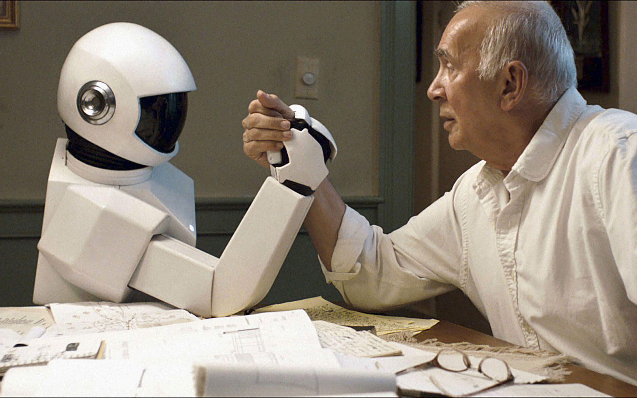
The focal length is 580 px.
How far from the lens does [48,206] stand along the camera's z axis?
121 cm

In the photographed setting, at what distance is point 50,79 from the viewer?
6.24ft

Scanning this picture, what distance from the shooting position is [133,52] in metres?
1.22

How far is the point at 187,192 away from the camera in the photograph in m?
1.45

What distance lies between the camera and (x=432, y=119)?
357 cm

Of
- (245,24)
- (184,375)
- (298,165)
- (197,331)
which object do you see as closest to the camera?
(184,375)

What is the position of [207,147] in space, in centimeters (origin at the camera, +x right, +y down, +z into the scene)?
(-40, -19, 209)

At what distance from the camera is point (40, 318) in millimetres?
1163

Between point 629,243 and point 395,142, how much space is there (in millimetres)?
1428

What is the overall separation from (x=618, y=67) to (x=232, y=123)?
1692 mm

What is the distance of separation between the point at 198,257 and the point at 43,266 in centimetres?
35

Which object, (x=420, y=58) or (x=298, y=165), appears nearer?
(x=298, y=165)

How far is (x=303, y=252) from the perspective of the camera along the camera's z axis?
221cm

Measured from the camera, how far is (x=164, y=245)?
4.06 feet

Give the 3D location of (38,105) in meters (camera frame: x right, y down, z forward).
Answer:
(-0.92, -0.31, 1.90)

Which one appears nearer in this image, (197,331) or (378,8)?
(197,331)

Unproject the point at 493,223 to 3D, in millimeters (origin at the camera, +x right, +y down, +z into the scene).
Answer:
(380, 52, 1255)

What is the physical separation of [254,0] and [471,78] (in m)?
1.12

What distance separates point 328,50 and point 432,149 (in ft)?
5.13

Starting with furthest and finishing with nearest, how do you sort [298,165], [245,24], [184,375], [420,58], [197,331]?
[420,58] → [245,24] → [298,165] → [197,331] → [184,375]

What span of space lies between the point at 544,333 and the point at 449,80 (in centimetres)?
58

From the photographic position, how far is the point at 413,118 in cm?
236

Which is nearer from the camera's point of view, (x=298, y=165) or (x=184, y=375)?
(x=184, y=375)
